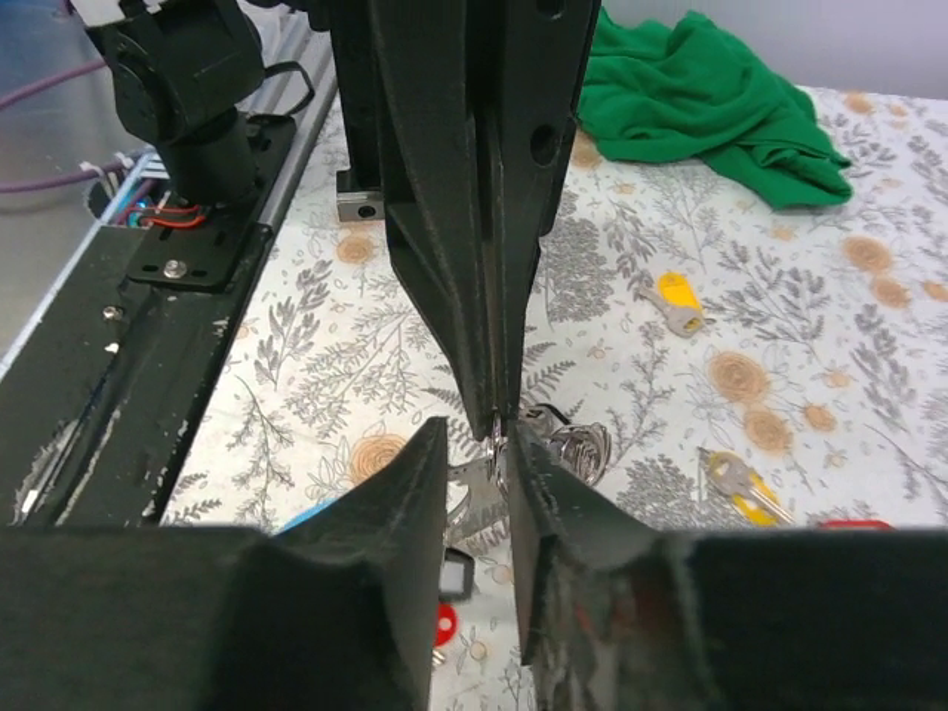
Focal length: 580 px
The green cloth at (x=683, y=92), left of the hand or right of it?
right

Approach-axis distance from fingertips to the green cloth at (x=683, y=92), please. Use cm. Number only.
40.0

